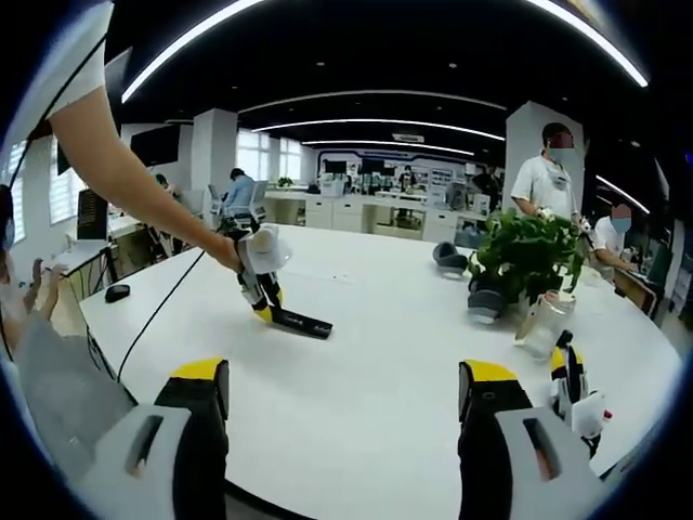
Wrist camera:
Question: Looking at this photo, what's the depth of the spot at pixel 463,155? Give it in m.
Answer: Approximately 3.90 m.

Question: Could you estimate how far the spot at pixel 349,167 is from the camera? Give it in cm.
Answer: Approximately 454 cm.

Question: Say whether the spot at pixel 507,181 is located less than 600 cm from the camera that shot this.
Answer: Yep.

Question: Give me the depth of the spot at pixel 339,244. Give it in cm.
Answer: Approximately 100 cm.

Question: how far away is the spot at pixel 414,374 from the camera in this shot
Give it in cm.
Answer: Approximately 34 cm.

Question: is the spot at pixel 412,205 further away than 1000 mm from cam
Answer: Yep.

